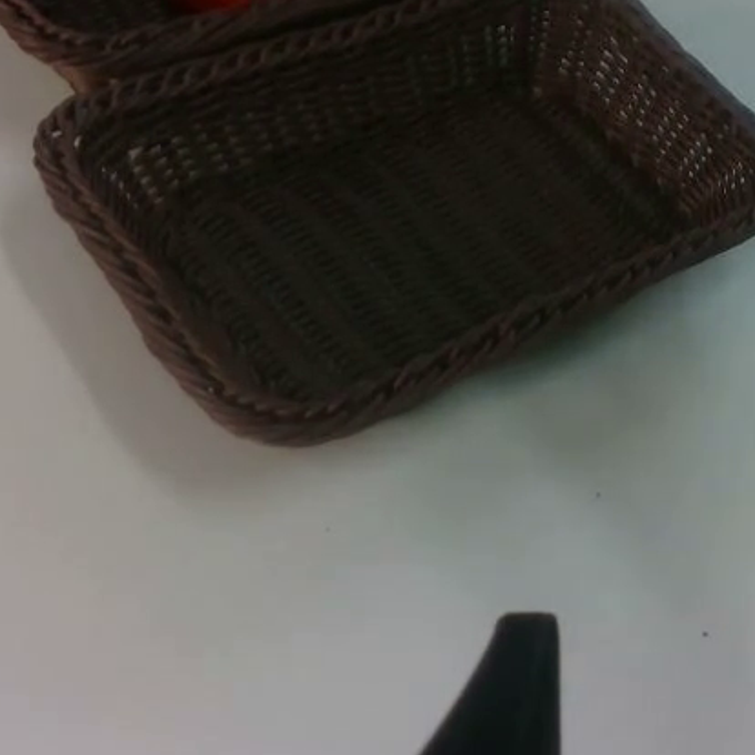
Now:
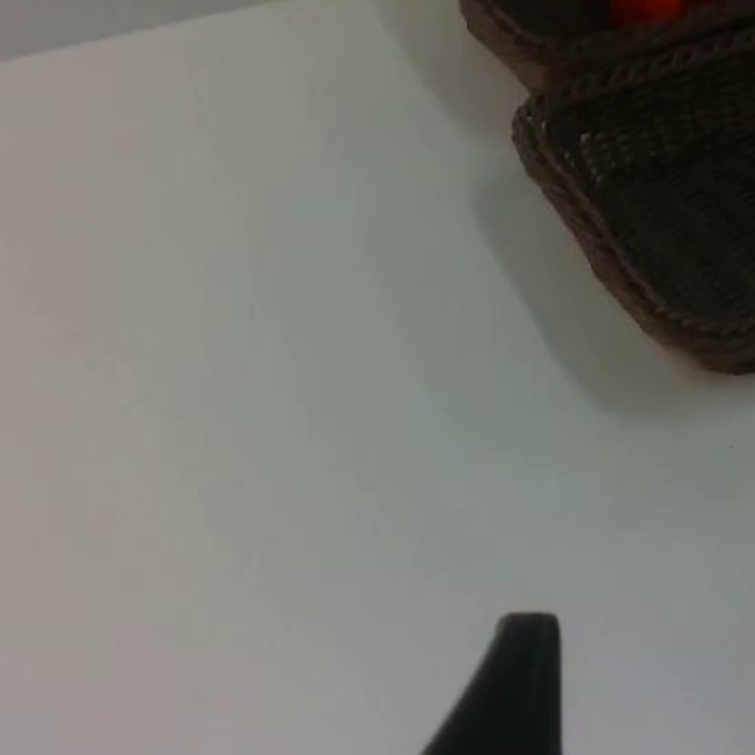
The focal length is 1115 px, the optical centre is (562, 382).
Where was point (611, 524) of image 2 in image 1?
[187, 644]
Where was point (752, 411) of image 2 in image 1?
[353, 480]
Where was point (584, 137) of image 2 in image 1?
[134, 153]
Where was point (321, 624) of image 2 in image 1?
out of view
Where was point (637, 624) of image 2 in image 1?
out of view
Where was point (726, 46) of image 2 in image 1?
[303, 46]
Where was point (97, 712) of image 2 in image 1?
out of view
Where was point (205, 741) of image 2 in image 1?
out of view
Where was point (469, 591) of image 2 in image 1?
out of view
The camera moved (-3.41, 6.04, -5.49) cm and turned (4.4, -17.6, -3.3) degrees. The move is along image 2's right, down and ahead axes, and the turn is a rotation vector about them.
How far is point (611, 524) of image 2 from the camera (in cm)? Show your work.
Same point in image 1: (187, 644)
Lens distortion: small
With the camera's turn undone = (187, 644) rotated by (-4.4, 17.6, 3.3) degrees = (523, 708)
Disparity in y = 708 − 524 = 184 px
Pixels from centre = 708 − 382 = 326 px
Depth = (focal length × move down − pixels from centre × move ahead) / disparity = (1115 × 6.04 − 326 × (-5.49)) / 184 = (6734.6 − (-1789.74)) / 184 = 8524.34 / 184 = 46.3 cm
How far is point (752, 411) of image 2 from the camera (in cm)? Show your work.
Same point in image 1: (353, 480)
Lens distortion: small
With the camera's turn undone = (353, 480) rotated by (-4.4, 17.6, 3.3) degrees = (690, 564)
Disparity in y = 564 − 411 = 153 px
Pixels from centre = 564 − 382 = 182 px
Depth = (focal length × move down − pixels from centre × move ahead) / disparity = (1115 × 6.04 − 182 × (-5.49)) / 153 = (6734.6 − (-999.18)) / 153 = 7733.78 / 153 = 50.5 cm
